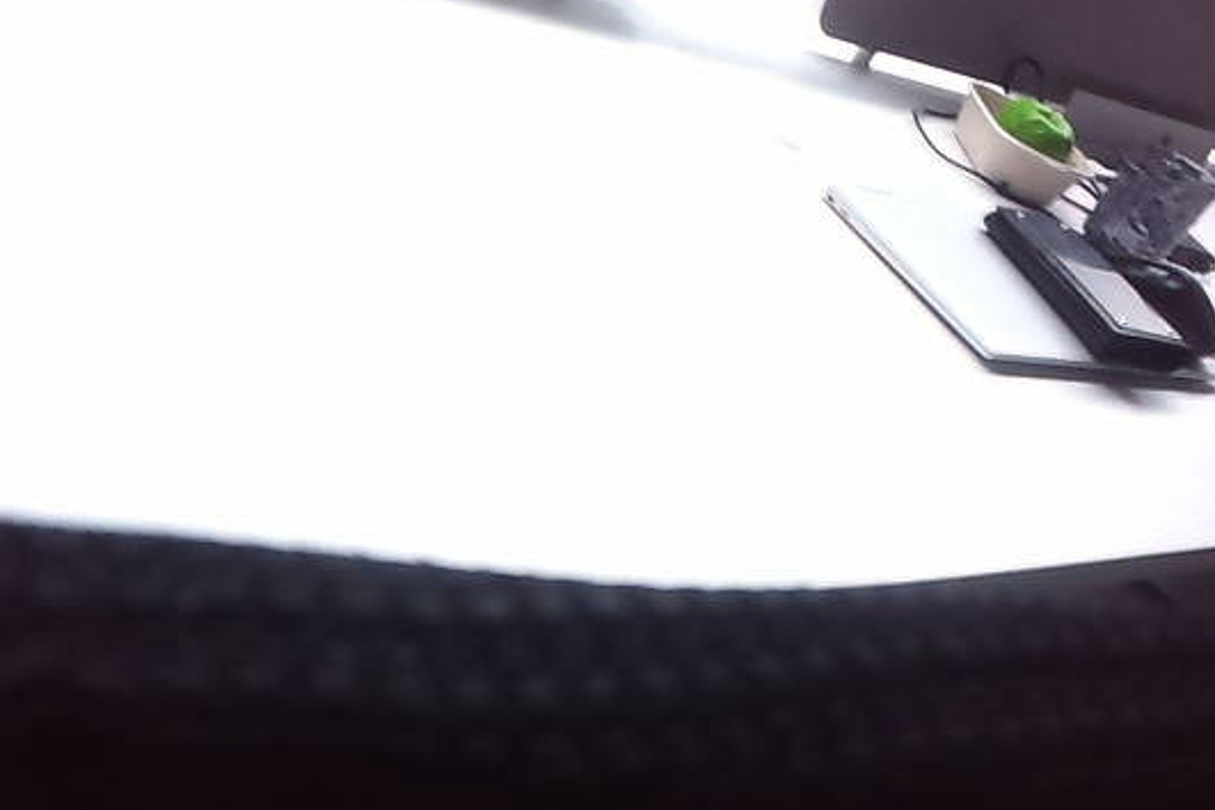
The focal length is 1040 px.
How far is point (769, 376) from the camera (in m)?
0.57
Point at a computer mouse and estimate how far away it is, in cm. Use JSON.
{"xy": [1172, 291], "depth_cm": 82.3}
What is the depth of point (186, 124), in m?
0.53
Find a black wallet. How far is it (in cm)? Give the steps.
Position in the image: (1076, 280)
Edge pixels: (1007, 209), (1160, 369)
Span in pixels = sqrt((1160 - 1007)^2 + (369 - 209)^2) = 221 px
Physical span: about 18.1 cm
Depth = focal length * physical span / span in pixels = 1040 * 18.1 / 221 = 85.2 cm
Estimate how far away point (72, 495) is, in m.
0.33
